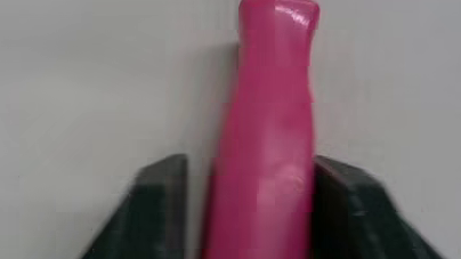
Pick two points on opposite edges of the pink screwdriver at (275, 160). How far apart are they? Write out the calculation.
Actual size ≈ 1.9 cm
Edges: (217, 154), (312, 165)
Size in pixels = √((312 - 217)² + (165 - 154)²) = 96 px
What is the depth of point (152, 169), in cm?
8.3
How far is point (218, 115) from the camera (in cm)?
10.4
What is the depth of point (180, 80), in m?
0.105
